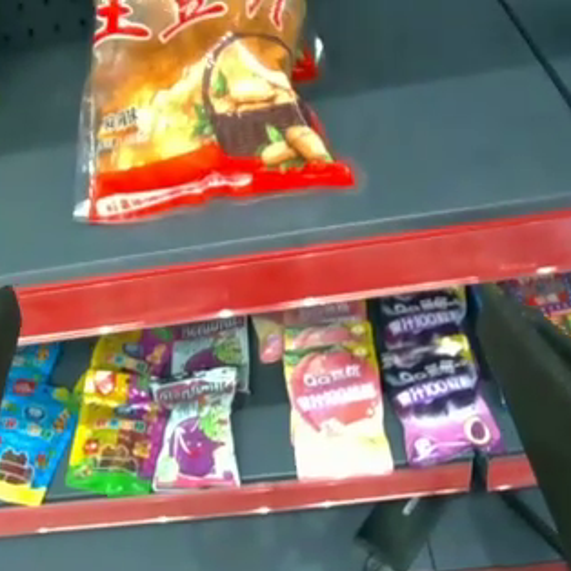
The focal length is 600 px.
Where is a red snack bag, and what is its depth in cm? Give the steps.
Position in the image: (199, 124)
Edges: (82, 111), (311, 111)
Size in the image = 311 - 82 = 229 px
Real size ≈ 15.3 cm
Distance from the camera = focal length × real size / size in the image = 600 × 15.3 / 229 = 40.1 cm
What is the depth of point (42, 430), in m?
0.77
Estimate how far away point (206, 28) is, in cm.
36.4
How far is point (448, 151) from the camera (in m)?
0.39
